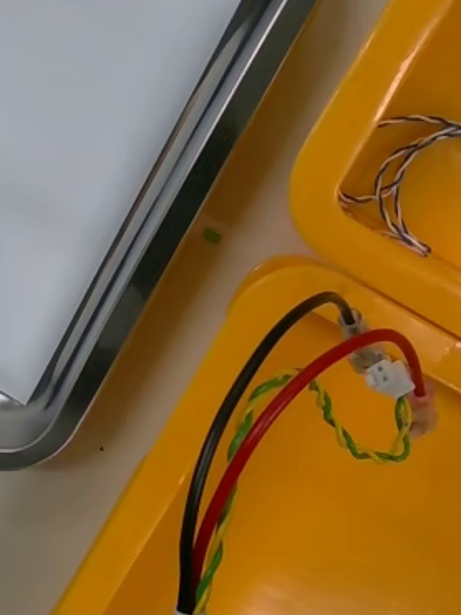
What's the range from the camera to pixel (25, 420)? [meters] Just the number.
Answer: 0.278
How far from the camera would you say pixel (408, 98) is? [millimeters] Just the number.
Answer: 262
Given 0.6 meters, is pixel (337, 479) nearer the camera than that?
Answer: yes
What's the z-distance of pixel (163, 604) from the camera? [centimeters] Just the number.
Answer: 31.5
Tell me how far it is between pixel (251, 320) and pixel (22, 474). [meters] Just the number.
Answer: 0.157
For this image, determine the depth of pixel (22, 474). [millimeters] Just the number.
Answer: 305
